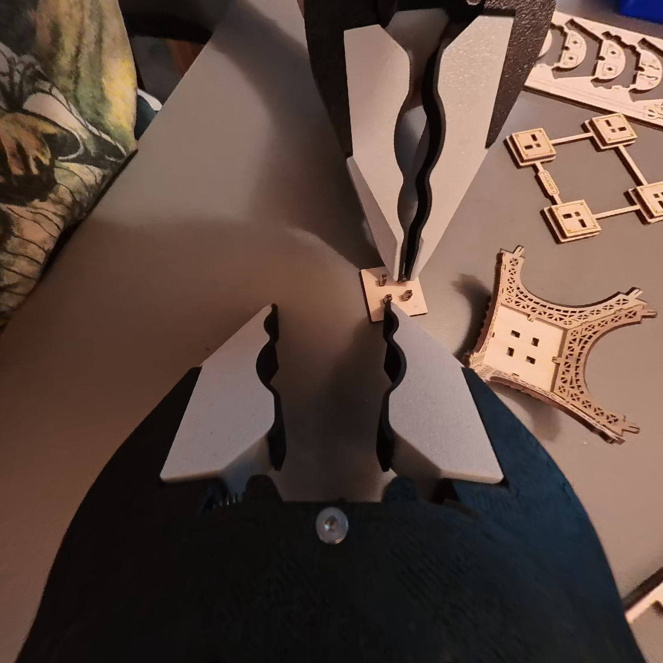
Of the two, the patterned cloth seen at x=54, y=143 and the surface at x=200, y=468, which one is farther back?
The farther one is the patterned cloth seen at x=54, y=143.
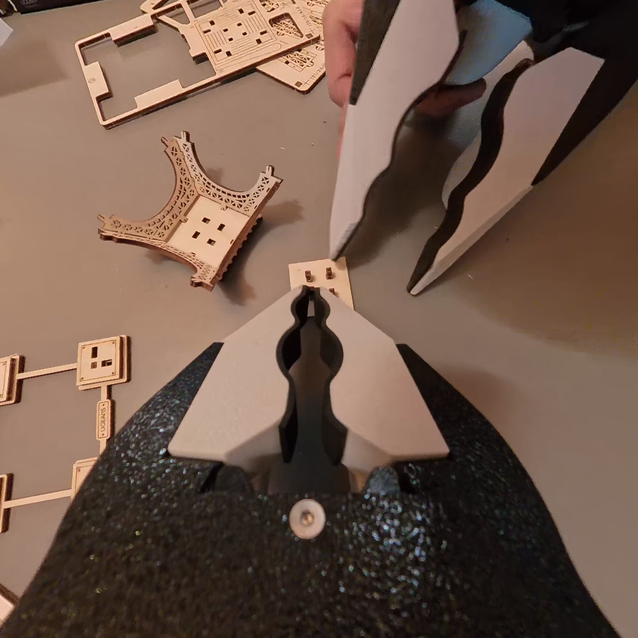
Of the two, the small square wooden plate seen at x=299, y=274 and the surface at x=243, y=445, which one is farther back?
The farther one is the small square wooden plate seen at x=299, y=274.
